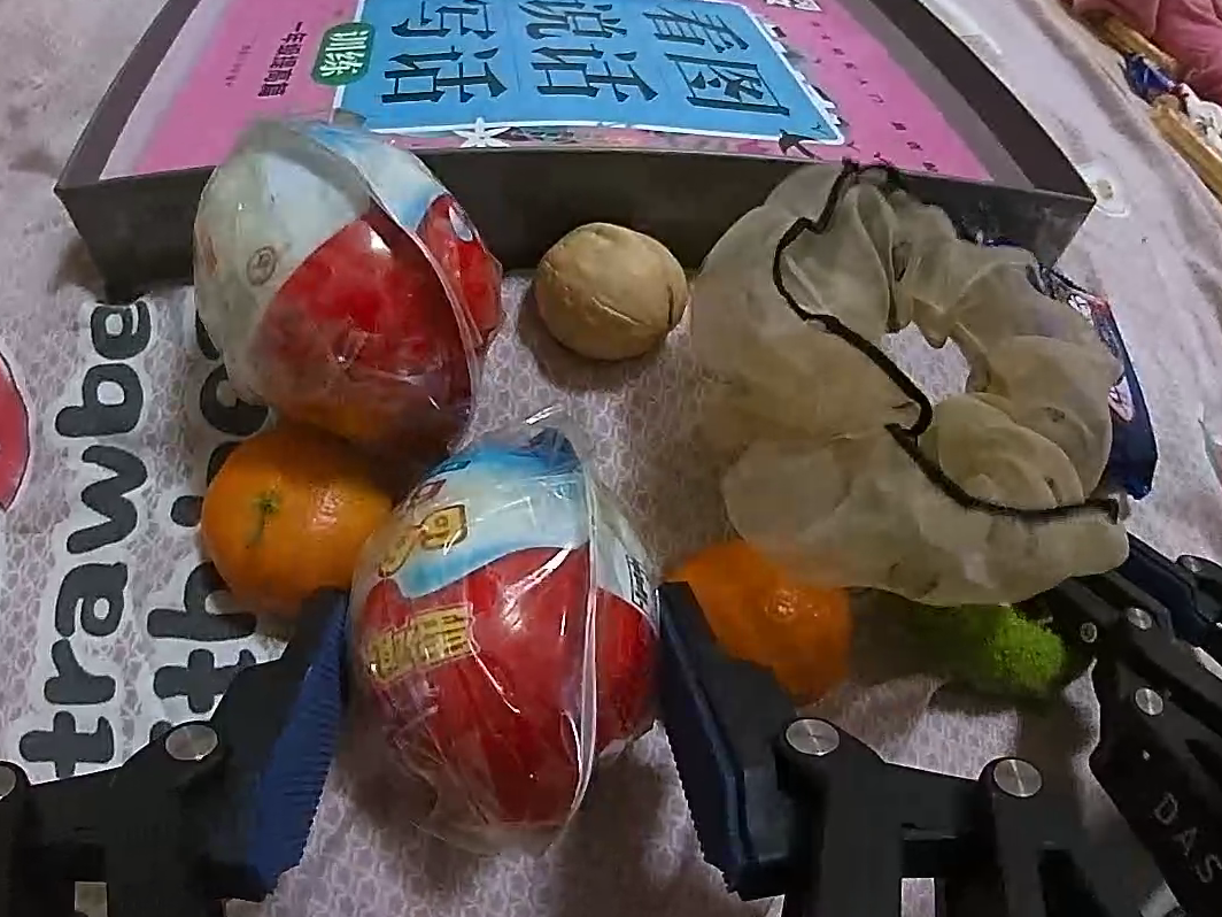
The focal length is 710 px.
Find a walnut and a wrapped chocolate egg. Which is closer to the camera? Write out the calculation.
Walnut: pixel (610, 290), depth ≈ 14.8 cm
Wrapped chocolate egg: pixel (504, 645), depth ≈ 9.0 cm
Depths: 9.0 < 14.8
Closer to the camera: wrapped chocolate egg
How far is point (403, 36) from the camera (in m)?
0.234
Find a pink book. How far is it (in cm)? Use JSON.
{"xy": [579, 63], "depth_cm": 22.3}
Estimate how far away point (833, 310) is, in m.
0.121
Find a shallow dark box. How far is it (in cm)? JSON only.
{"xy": [578, 192], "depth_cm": 15.7}
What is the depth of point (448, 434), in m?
0.128
